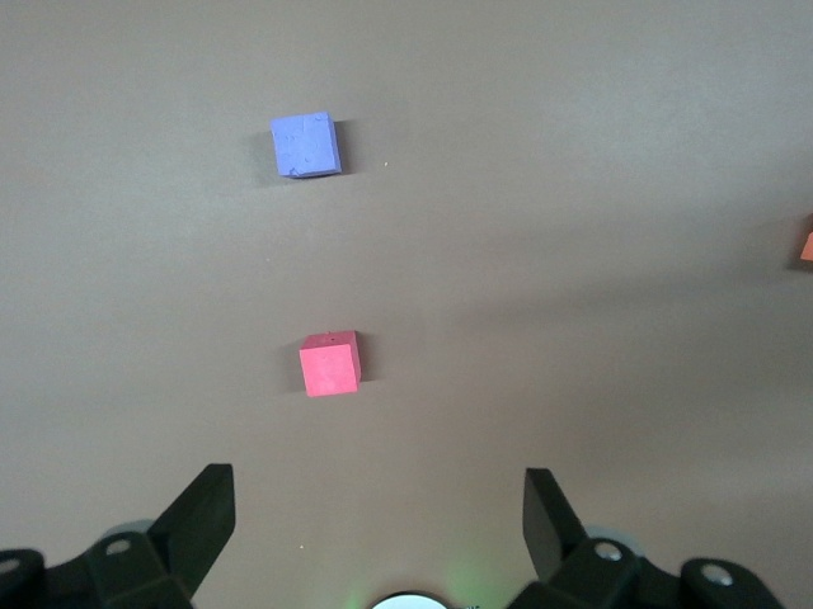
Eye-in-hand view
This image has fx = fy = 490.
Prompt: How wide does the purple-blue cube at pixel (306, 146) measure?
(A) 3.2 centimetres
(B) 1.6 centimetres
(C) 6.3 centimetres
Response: (C)

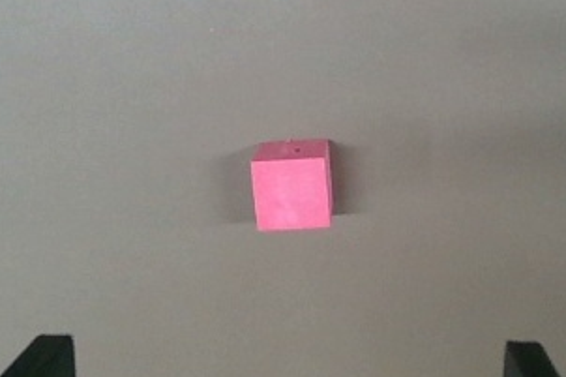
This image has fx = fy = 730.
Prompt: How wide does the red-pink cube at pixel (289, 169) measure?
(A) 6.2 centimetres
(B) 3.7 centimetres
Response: (A)

